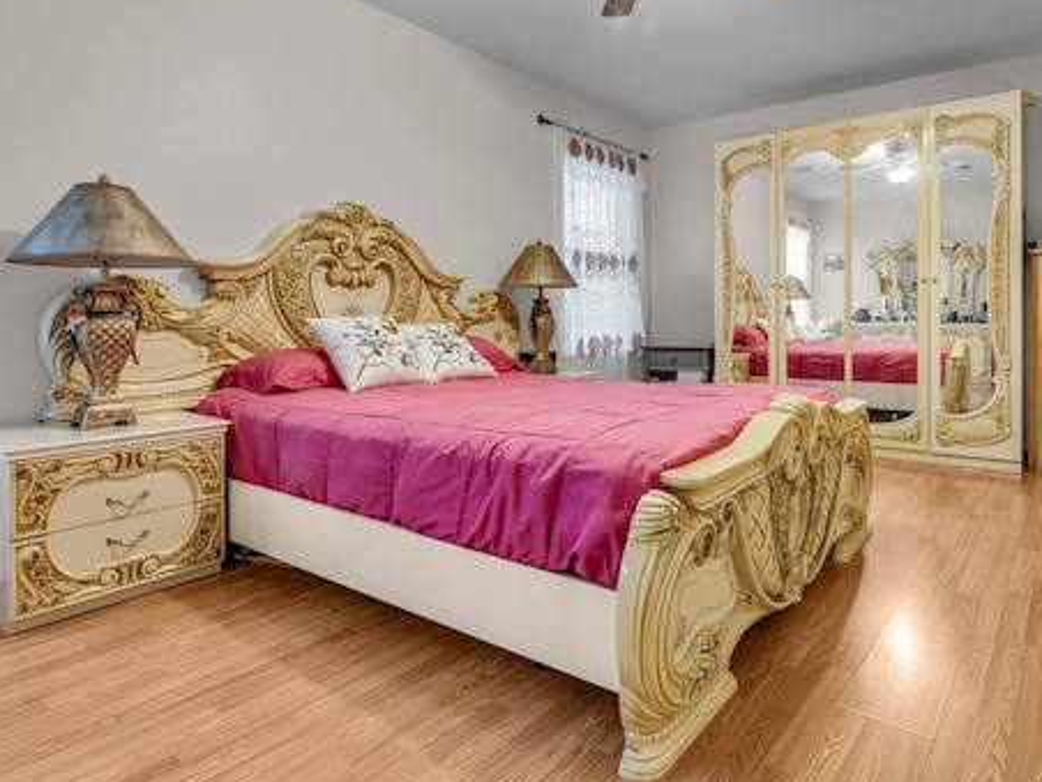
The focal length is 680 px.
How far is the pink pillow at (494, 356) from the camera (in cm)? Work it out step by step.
Endpoints: (467, 333), (519, 371)
Actual size ≈ 35.1 cm
Size in the image = √((519 - 467)² + (371 - 333)²) = 64 px
Distance from the camera = focal length · actual size / size in the image = 680 · 35.1 / 64 = 372.9 cm
